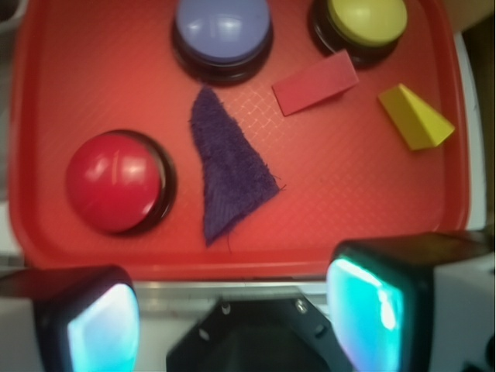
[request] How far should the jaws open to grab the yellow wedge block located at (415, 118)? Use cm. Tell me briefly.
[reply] About 3.3 centimetres, judging by the image.
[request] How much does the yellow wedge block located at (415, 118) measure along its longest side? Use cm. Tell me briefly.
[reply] Somewhere around 6.2 centimetres.
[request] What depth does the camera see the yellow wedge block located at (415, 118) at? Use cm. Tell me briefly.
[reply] About 20.6 centimetres from the camera.
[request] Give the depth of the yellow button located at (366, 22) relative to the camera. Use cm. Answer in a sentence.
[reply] The camera is 19.3 centimetres from the yellow button located at (366, 22).
